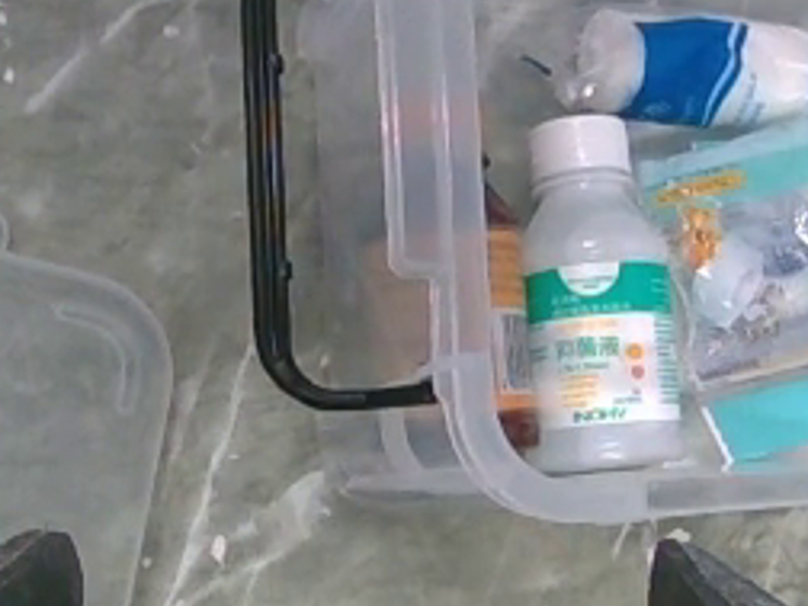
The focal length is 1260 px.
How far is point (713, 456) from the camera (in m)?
0.357
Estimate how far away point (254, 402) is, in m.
0.354
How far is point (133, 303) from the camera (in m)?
0.343
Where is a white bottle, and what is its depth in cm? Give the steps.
Position in the image: (601, 309)
Endpoints: (528, 296), (672, 291)
Apparent size = sqrt((672 - 528)**2 + (296 - 291)**2) = 144 px
Actual size ~ 4.0 cm
Distance = focal length * actual size / apparent size = 1260 * 4.0 / 144 = 35.0 cm
